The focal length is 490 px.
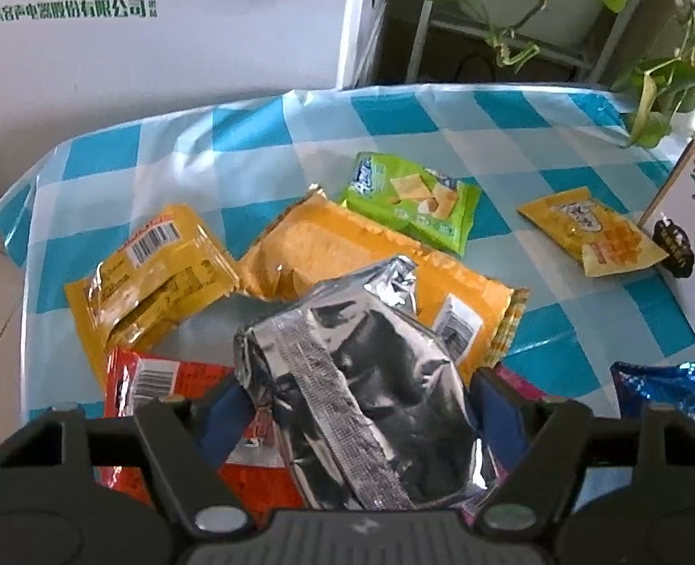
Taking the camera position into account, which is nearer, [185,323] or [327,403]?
[327,403]

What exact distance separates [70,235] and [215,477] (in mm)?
239

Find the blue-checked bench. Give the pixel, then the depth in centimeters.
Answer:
(306, 133), 32.9 centimeters

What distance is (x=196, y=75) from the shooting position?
14.46 inches

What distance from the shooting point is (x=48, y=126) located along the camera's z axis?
0.444 m

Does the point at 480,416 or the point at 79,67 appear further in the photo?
the point at 79,67

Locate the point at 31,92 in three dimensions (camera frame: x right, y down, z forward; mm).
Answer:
(-335, -194, 406)

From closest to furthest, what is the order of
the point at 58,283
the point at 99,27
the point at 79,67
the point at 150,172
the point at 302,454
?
the point at 302,454, the point at 58,283, the point at 150,172, the point at 99,27, the point at 79,67

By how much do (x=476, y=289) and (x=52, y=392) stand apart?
0.202 meters

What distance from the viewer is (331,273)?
201mm

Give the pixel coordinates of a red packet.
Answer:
(161, 383)

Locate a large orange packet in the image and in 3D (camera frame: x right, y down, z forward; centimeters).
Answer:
(345, 252), at (-0.1, -1.3, 20.6)

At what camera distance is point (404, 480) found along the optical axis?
0.369 feet

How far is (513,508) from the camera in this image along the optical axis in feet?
0.203

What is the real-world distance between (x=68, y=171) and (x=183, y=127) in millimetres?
88

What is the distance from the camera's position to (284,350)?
129 mm

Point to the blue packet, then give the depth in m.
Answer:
(694, 400), 0.140 m

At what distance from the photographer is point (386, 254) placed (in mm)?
209

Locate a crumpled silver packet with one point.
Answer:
(365, 396)

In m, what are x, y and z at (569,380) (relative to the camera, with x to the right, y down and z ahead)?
(0.111, 0.051, 0.226)

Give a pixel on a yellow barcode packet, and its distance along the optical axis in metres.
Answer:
[154,278], 0.208 metres

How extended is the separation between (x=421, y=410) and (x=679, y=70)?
381 millimetres

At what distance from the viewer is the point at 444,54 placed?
0.768m
